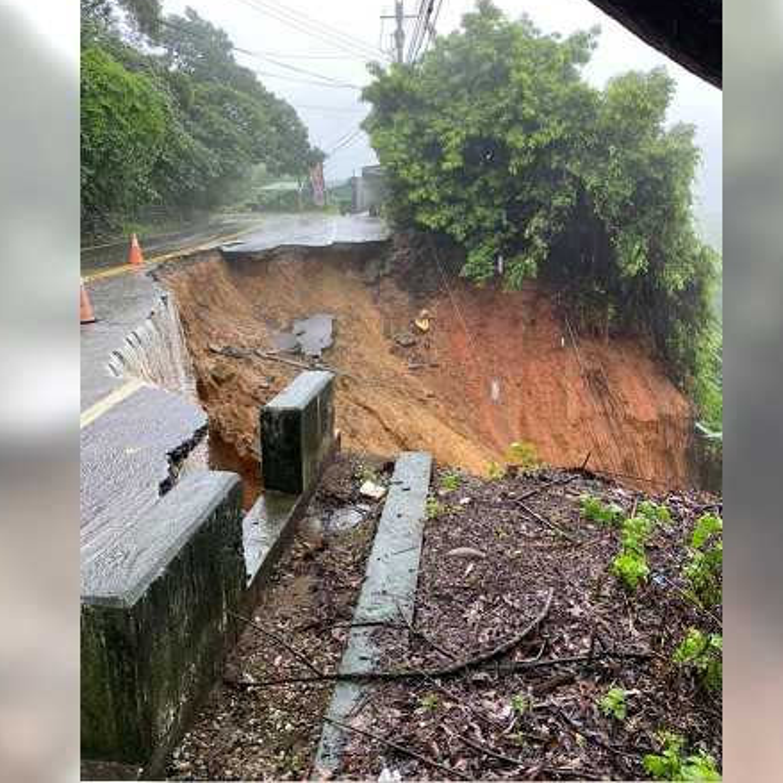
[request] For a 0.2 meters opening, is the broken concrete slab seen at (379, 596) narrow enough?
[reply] no
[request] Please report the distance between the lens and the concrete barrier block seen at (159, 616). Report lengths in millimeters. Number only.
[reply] 3065
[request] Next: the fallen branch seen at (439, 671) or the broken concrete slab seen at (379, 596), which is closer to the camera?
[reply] fallen branch
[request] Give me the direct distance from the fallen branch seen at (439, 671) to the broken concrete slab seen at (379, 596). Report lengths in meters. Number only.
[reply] 0.683
